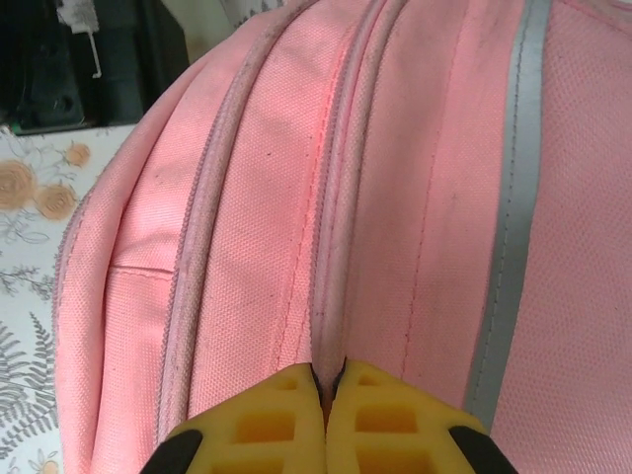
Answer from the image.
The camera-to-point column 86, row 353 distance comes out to 13 cm.
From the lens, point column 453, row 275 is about 11 cm away.
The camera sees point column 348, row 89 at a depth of 11 cm.
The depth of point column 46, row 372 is 27 cm.
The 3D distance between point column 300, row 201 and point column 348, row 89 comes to 3 cm.
